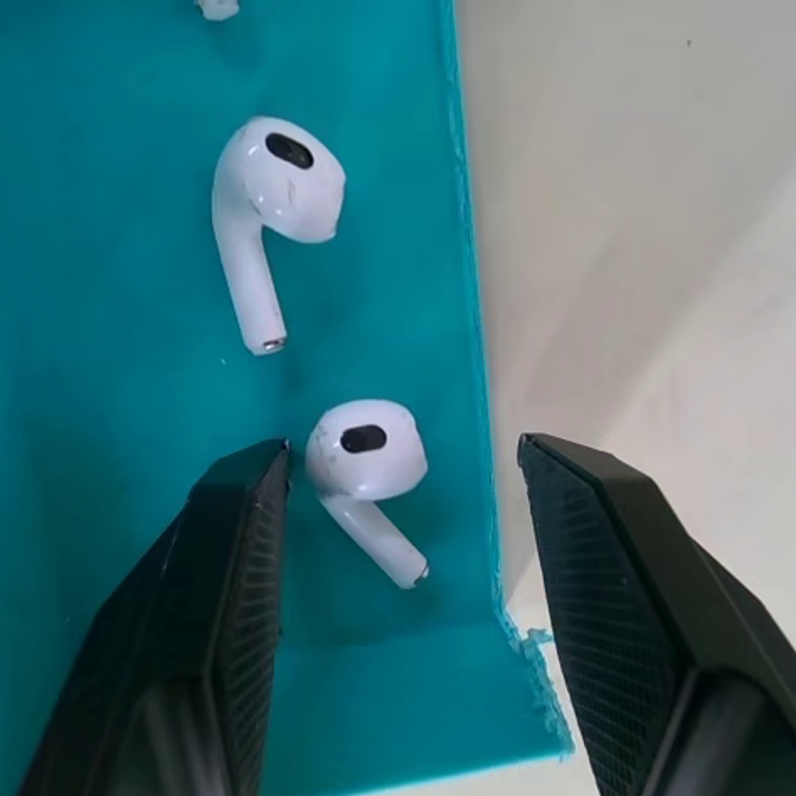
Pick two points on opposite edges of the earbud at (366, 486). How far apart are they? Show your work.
Real span ≈ 2.4 cm
Opposite edges: (365, 401), (368, 552)
Span in the image = √((368 − 365)² + (552 − 401)²) = 151 px
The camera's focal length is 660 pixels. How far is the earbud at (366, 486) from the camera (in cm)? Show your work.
Distance = focal length × real span ÷ span in the image = 660 × 2.4 ÷ 151 = 10.5 cm
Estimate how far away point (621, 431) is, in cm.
12.0
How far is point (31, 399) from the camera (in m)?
0.103
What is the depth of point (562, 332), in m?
0.115
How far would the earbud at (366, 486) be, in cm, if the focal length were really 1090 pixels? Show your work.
Distance = focal length × real span ÷ span in the image = 1090 × 2.4 ÷ 151 = 17.3 cm
